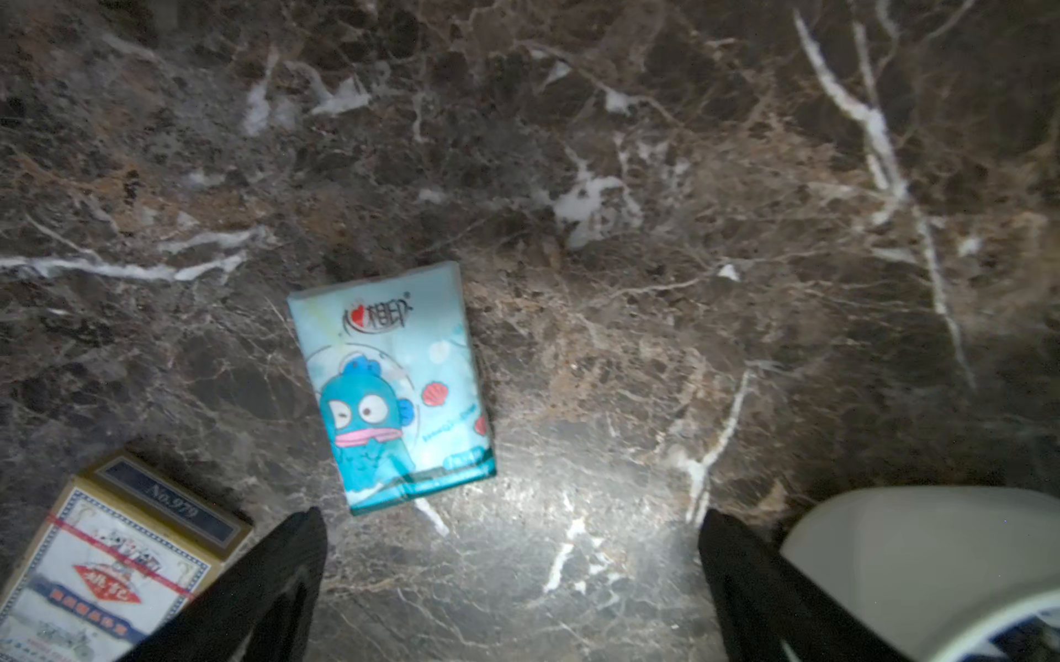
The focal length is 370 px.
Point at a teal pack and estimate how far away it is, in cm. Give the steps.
Pixel: (384, 343)
Opposite edges: (372, 280), (419, 496)
Apparent span = sqrt((419 - 372)^2 + (496 - 280)^2) = 221 px
Actual span ≈ 7.1 cm
Distance from the camera = focal length * actual span / apparent span = 370 * 7.1 / 221 = 11.9 cm
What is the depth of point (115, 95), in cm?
12.4
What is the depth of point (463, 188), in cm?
13.6
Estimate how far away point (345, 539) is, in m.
0.160
